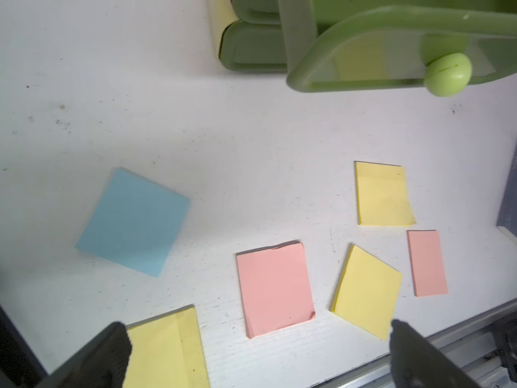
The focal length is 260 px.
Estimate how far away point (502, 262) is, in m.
0.38
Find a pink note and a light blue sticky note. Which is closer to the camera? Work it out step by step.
Pink note: at (426, 256), depth ~ 34.2 cm
Light blue sticky note: at (134, 226), depth ~ 25.0 cm
Comparison: 25.0 < 34.2
Closer to the camera: light blue sticky note
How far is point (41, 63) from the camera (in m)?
0.25
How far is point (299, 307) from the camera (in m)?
0.28
